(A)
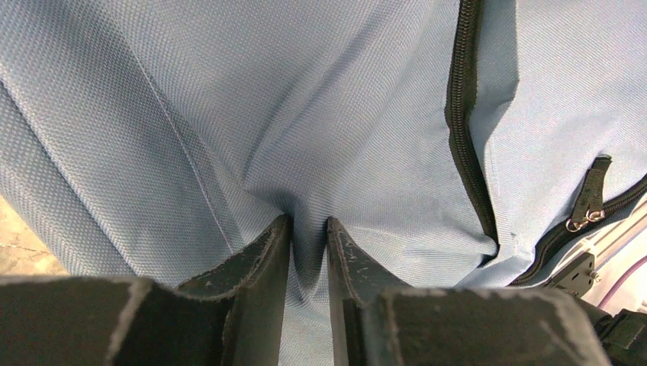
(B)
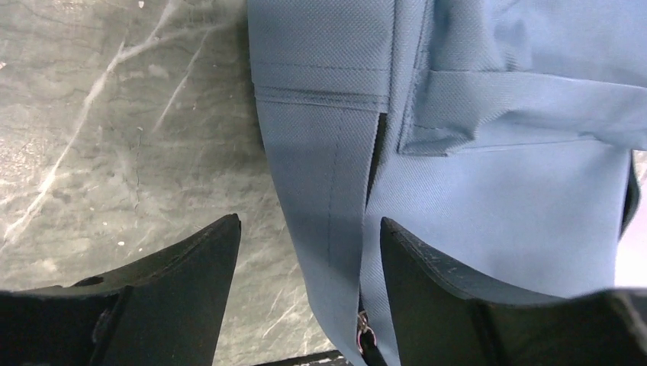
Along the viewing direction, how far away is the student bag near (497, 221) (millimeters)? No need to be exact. 211
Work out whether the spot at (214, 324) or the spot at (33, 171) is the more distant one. spot at (33, 171)
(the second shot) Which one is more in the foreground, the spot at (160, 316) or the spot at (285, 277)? spot at (160, 316)
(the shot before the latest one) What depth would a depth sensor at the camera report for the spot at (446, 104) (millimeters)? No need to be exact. 171
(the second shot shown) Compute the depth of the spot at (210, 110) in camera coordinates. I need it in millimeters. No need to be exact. 181
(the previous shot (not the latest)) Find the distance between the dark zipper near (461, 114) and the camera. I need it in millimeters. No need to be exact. 174
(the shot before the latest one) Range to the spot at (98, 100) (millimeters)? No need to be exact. 103
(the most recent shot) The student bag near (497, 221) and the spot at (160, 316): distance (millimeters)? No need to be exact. 201
